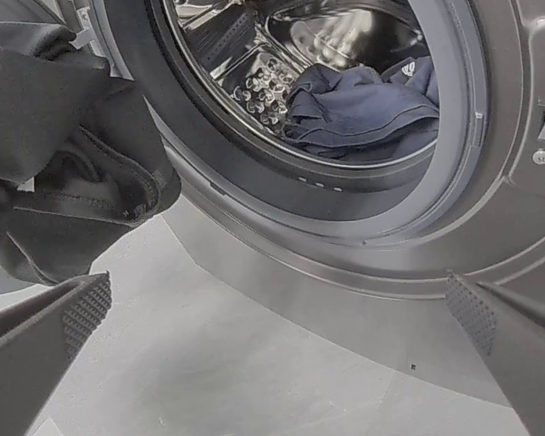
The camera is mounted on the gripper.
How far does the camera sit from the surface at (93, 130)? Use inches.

7.8

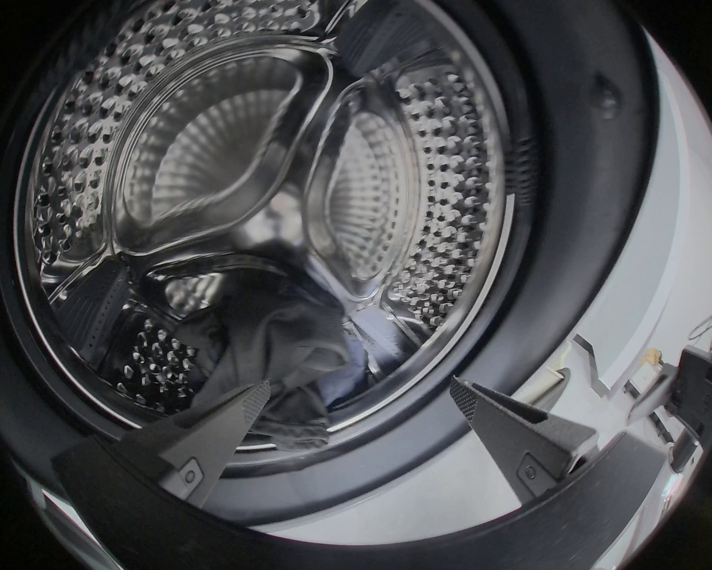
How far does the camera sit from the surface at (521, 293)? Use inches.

4.5

